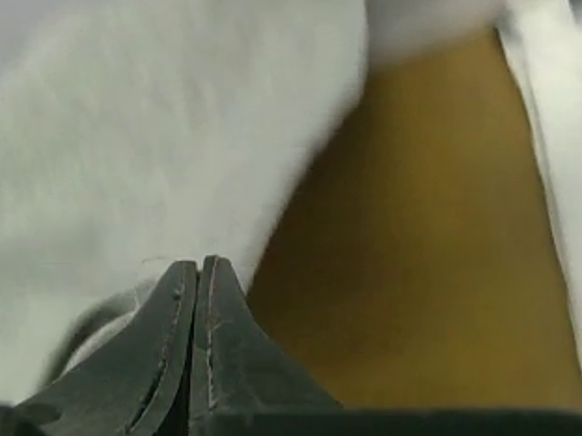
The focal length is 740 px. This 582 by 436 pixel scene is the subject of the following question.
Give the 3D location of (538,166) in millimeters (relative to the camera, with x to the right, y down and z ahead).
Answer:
(129, -27, 398)

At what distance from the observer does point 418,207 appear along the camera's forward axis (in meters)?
0.442

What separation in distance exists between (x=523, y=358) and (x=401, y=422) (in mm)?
369

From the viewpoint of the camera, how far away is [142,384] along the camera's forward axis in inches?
3.33

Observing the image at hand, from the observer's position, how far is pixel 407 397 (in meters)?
0.401

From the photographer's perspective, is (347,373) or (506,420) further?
(347,373)

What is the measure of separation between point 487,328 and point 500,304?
0.048 feet

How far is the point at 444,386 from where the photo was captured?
1.294ft

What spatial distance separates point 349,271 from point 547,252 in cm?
11.2

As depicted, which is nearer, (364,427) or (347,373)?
(364,427)

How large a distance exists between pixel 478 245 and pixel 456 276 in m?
0.021

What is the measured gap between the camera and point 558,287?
1.271 ft

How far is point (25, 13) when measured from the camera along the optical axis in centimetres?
48.5

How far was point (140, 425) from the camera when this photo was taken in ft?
0.233

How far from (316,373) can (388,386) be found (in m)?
0.045

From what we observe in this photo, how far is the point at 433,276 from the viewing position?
0.421 metres

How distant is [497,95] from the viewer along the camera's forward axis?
0.448m

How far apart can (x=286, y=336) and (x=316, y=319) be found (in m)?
0.021

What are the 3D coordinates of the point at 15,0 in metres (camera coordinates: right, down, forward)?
(-0.184, -0.145, 0.472)

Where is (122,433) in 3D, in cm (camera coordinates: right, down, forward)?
(-1.5, 2.0, 6.7)
